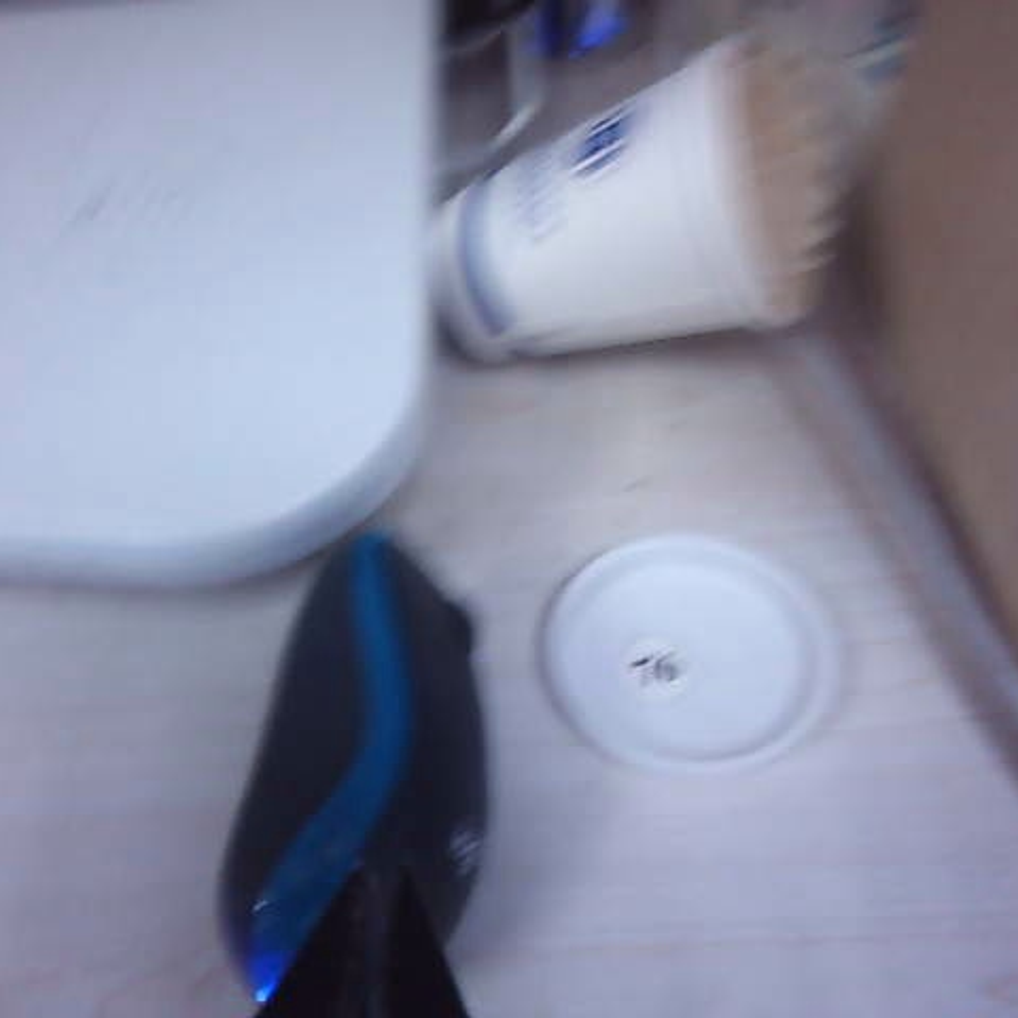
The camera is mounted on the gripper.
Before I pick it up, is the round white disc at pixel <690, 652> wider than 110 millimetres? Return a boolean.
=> false
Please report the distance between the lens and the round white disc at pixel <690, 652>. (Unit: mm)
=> Looks like 241 millimetres.
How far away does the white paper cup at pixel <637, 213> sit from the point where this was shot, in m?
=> The depth is 0.249 metres.
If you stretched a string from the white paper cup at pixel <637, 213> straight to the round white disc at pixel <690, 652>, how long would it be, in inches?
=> They're about 4.4 inches apart.
